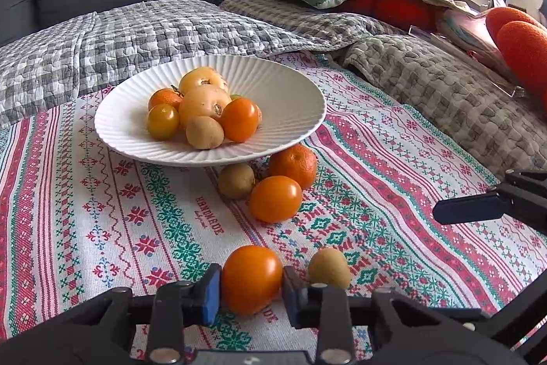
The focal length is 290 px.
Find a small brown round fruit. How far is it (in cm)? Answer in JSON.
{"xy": [204, 132], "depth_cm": 21.5}
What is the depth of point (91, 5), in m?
0.590
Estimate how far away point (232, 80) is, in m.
0.313
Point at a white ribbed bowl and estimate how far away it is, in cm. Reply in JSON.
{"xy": [293, 107], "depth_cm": 26.4}
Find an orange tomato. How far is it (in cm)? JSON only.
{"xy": [252, 271], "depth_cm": 14.0}
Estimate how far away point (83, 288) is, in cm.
15.2
